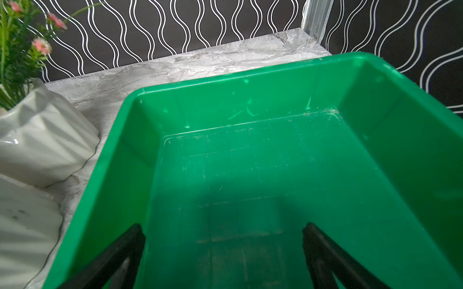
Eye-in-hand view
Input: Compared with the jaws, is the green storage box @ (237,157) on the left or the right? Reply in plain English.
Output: Compared with the jaws, the green storage box @ (237,157) is off to the right.
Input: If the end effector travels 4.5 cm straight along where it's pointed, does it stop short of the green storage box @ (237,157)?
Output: yep
